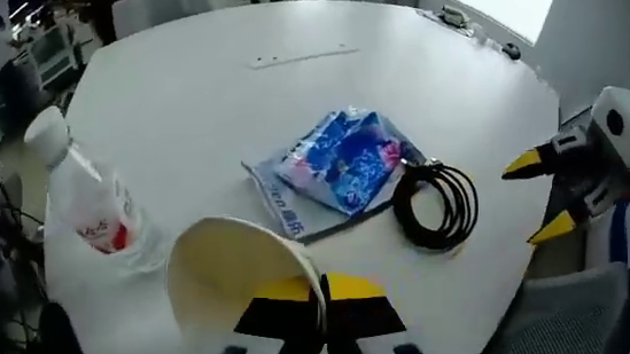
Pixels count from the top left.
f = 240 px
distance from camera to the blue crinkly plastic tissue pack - 0.269 meters
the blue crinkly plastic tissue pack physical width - 0.109 meters
